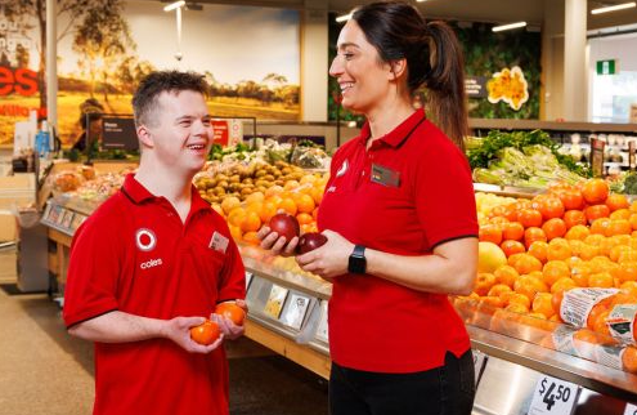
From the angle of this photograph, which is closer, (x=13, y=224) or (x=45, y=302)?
(x=45, y=302)

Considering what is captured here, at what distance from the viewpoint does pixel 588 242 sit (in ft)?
10.4

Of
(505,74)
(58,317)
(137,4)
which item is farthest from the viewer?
(505,74)

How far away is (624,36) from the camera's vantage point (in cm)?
2375

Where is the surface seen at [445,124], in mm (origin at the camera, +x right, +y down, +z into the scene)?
(268, -175, 2013)

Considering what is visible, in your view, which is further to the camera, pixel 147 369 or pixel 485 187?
pixel 485 187

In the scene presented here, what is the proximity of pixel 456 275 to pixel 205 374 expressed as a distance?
0.61 meters

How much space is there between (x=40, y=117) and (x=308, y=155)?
10.6 metres

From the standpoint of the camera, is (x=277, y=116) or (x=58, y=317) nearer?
(x=58, y=317)

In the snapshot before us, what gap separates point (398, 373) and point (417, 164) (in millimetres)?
402

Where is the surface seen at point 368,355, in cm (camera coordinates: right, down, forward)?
(10, 29, 186)

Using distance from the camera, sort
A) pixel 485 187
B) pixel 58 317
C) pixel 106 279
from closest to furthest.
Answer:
pixel 106 279 → pixel 485 187 → pixel 58 317

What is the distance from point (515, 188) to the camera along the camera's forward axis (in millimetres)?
4266

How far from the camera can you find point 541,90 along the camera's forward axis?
68.9 feet

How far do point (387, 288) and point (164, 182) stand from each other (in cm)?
55

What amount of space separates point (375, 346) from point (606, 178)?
451 centimetres

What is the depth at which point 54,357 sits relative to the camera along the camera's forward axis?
573cm

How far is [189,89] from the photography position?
2.04m

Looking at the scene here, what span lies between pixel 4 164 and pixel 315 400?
12.1 meters

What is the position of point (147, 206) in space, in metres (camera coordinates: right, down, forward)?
(-0.36, 0.00, 2.01)

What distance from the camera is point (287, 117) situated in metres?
18.3

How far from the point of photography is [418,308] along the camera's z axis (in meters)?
1.84

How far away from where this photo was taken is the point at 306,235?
1.88 metres
